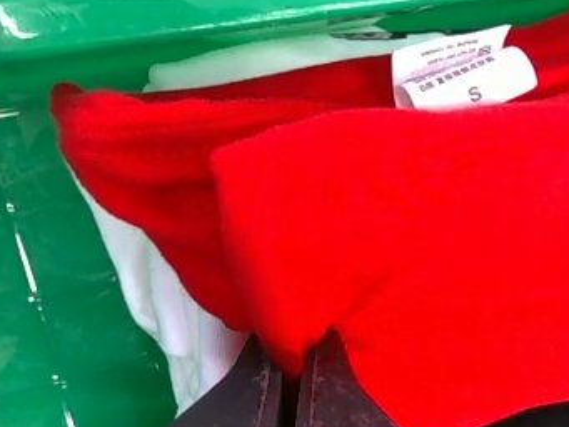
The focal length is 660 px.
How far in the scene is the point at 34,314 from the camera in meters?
0.181

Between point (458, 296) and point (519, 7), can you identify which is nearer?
point (458, 296)

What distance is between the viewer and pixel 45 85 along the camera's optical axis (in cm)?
16.4

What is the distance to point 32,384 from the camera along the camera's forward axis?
0.184 metres

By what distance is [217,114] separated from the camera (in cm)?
12.7

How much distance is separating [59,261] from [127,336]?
0.029m

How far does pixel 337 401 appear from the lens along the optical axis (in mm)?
96

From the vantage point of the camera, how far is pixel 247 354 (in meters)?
0.121

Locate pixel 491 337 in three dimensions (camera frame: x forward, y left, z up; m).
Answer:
(0.141, -0.046, -0.028)

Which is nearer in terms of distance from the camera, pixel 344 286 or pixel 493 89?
pixel 344 286

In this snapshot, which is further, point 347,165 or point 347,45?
point 347,45

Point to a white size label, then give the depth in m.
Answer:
(463, 74), 0.150 m

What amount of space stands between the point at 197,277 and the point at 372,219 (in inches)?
1.43

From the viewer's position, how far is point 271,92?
0.511 feet

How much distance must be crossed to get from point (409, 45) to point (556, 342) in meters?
0.077

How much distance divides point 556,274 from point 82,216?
122 millimetres

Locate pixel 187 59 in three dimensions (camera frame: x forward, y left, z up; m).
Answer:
(0.152, 0.021, 0.034)

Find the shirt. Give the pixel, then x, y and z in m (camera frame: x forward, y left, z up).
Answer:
[538, 261], at (0.134, -0.053, -0.010)

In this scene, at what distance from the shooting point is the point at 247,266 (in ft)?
0.380
